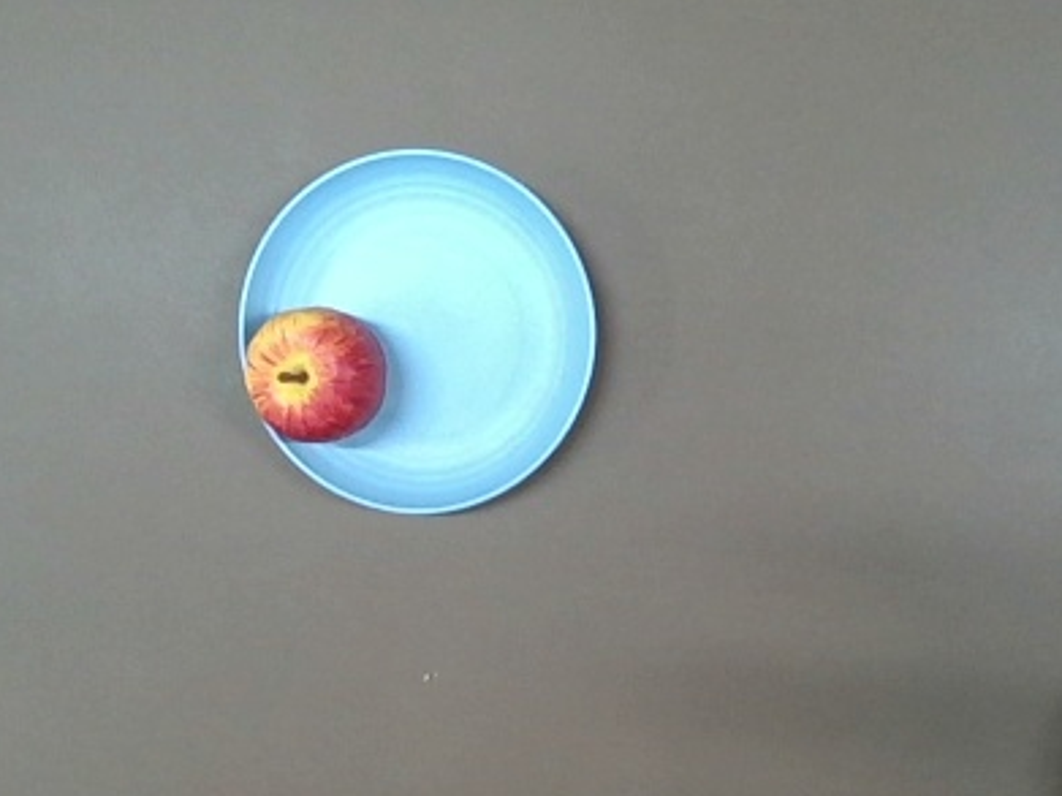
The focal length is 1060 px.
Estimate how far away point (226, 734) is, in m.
0.64
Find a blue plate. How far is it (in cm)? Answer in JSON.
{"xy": [427, 245], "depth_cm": 58.9}
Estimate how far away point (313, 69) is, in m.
0.58
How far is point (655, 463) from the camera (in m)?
0.61
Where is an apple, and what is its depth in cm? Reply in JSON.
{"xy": [313, 362], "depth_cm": 55.2}
